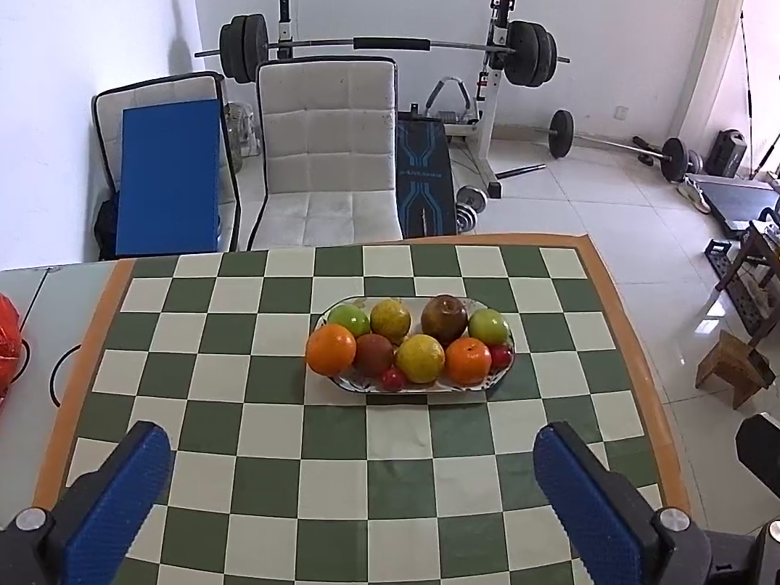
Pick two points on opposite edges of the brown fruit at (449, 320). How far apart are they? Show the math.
Real span ~ 5.9 cm
Endpoints: (426, 305), (463, 330)
Span in the image = sqrt((463 - 426)**2 + (330 - 305)**2) = 45 px
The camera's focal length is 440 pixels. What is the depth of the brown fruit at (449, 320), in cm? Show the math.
Depth = focal length * real span / span in the image = 440 * 5.9 / 45 = 57.7 cm
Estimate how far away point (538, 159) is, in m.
2.28
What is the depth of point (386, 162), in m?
1.28
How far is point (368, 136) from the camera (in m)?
1.23
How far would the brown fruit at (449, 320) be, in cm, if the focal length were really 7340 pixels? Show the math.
Depth = focal length * real span / span in the image = 7340 * 5.9 / 45 = 962.4 cm
